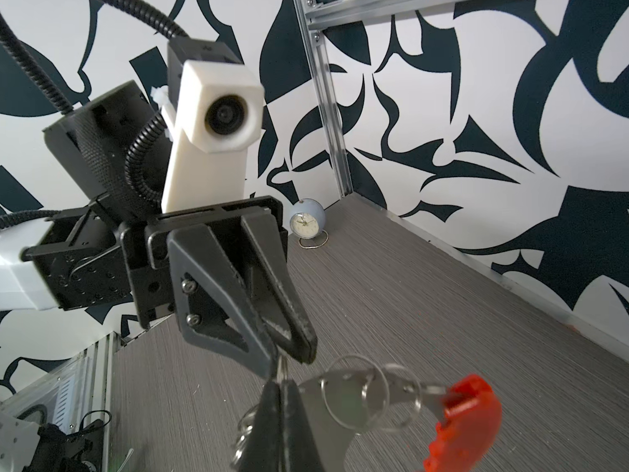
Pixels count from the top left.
**How far does the camera sit from pixel <99, 46>? Answer in a sentence.**
The camera is 0.440 m from pixel <99, 46>.

**Pixel <179, 96> or pixel <586, 143>, which one's closer? Tell me briefly.**
Should be pixel <179, 96>.

**Of the two, pixel <421, 51> and pixel <163, 224>, which is closest to the camera? Answer in a sentence.**
The closer one is pixel <163, 224>.

**Work out whether pixel <175, 55> or pixel <96, 246> is the more distant one. Answer in a sentence.**
Pixel <96, 246> is deeper.

**How far does pixel <421, 51> sit from pixel <163, 224>? Answer in a sentence.**
It comes to 0.478 m.

**Could you tell me how far apart pixel <175, 55> and pixel <99, 46> really are? Tell me briefly.**
Just about 0.503 m.

